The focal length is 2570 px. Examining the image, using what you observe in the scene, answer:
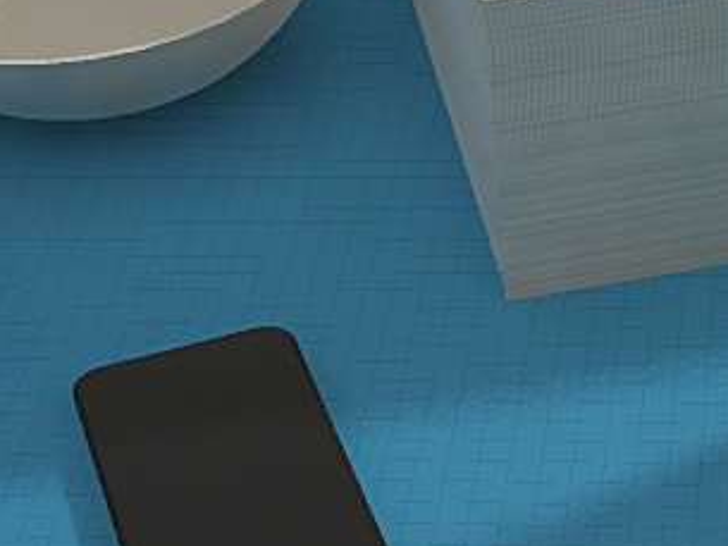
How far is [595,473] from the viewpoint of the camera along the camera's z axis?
0.81m

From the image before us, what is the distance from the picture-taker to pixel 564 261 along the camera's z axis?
88.7cm

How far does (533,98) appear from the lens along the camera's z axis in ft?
2.78

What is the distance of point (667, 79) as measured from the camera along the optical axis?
2.791ft

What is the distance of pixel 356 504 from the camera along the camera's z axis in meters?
0.80

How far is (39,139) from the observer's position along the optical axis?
39.81 inches
